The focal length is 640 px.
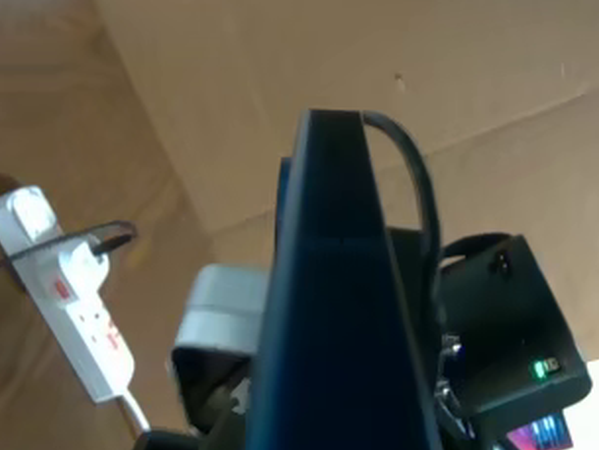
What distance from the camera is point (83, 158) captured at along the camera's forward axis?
73.1cm

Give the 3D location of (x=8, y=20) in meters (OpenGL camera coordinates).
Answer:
(-0.313, 0.221, -0.683)

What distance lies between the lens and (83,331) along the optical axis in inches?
22.67

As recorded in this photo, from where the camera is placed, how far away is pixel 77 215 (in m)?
0.68

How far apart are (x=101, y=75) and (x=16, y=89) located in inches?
8.19

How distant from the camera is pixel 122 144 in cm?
84.2

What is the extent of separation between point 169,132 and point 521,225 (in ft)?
1.76

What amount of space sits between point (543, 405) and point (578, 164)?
0.74m

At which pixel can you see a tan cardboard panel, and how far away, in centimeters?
(468,20), 83.9 centimeters

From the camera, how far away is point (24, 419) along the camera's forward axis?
50.9 centimetres

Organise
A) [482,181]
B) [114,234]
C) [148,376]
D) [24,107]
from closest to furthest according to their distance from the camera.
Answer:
[114,234] → [24,107] → [148,376] → [482,181]

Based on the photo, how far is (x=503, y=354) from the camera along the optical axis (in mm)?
230

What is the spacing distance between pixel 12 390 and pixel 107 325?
0.12 meters

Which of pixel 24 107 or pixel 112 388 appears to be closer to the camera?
pixel 112 388

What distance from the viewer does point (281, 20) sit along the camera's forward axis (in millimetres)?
874

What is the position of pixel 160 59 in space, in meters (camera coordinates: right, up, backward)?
(-0.201, 0.239, -0.917)

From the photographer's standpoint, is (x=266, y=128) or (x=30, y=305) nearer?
(x=30, y=305)

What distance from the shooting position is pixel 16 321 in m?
0.54
